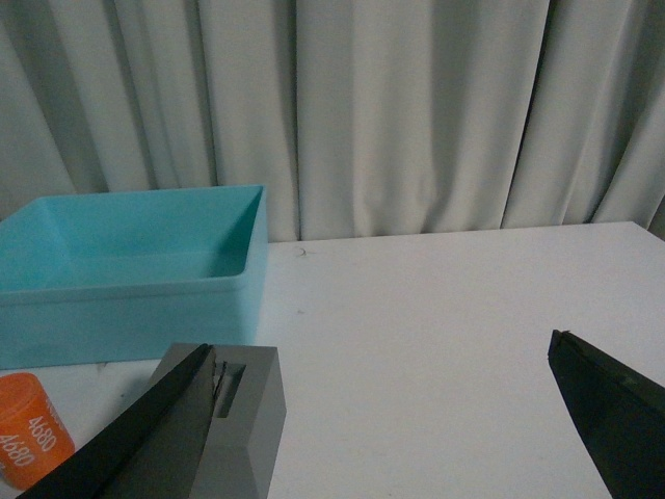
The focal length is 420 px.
Moving forward 20 centimeters along where it's aimed, does the hand stay short of the orange cylinder?
No.

what in-plane offset gets the end effector aligned with the orange cylinder in the wrist cam view
Round it.
Left: 23 centimeters, down: 20 centimeters.

